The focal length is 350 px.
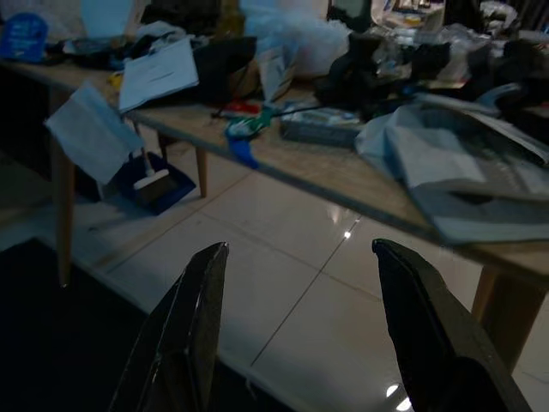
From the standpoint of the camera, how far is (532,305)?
1.052ft

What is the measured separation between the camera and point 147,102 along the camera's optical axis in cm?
42.9

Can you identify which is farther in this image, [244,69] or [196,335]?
[244,69]

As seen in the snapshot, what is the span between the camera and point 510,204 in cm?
26.2

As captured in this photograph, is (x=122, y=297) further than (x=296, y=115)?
Yes

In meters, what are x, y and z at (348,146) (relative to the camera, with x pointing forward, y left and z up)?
(0.348, -0.076, 0.055)

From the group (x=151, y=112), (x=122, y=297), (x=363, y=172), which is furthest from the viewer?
(x=122, y=297)

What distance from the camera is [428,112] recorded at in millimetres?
337

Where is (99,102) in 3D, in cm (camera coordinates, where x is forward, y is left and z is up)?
(42.2, 21.1, 12.0)

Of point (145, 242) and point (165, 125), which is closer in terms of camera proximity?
point (165, 125)

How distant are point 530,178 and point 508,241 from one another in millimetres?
79

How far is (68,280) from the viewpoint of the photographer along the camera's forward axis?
100.1 cm

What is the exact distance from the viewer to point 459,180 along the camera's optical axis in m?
0.277

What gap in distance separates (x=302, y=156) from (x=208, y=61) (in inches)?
7.53

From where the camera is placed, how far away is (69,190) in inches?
33.62

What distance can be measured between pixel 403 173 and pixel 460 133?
0.292 ft

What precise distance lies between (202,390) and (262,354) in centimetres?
87.4

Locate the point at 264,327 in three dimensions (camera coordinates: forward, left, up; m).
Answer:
(0.931, 0.022, -0.340)

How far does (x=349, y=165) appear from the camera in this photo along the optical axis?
1.053 feet

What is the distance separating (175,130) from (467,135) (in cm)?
29.4

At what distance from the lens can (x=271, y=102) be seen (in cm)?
44.7

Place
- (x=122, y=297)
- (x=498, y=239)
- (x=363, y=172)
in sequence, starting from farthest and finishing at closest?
(x=122, y=297), (x=363, y=172), (x=498, y=239)

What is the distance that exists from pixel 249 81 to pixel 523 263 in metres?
0.342
